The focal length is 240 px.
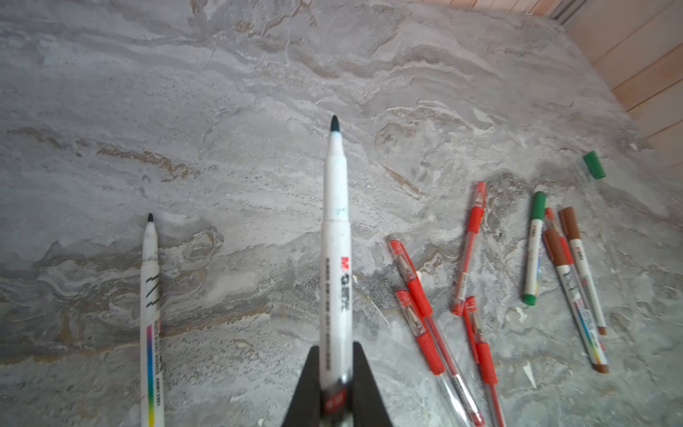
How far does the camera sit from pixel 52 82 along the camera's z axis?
0.611 ft

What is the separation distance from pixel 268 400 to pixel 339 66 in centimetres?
31.0

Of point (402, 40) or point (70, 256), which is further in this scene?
point (402, 40)

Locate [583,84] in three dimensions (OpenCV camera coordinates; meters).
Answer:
(0.473, -0.238, 0.455)

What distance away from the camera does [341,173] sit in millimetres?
86

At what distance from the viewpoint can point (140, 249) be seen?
0.542 ft

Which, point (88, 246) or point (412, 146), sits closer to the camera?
point (88, 246)

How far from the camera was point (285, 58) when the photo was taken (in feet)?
0.862

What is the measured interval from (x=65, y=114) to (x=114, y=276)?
0.128 metres

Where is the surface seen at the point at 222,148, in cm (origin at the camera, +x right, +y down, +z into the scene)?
(-9.8, -5.6, 20.6)

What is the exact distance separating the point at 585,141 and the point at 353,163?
41.8 centimetres

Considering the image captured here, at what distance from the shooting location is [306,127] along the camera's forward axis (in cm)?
23.9

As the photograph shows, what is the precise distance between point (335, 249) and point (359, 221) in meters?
0.146

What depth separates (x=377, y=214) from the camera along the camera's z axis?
0.228 m

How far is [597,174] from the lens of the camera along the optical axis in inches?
13.89

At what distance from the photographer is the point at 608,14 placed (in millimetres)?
506

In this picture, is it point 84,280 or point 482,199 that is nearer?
point 84,280

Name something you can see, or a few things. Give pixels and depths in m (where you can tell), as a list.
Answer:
- white marker (337, 237)
- worktop (259, 93): 0.238 m
